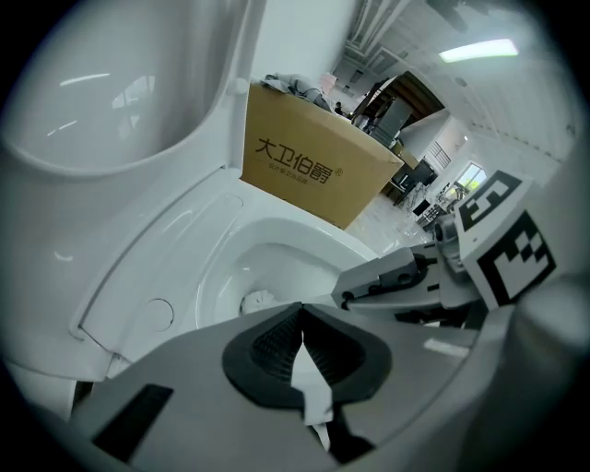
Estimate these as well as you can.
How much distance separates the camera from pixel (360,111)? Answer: 2.930 m
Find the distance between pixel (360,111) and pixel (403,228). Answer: 3.442 m
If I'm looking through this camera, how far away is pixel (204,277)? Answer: 0.149 m
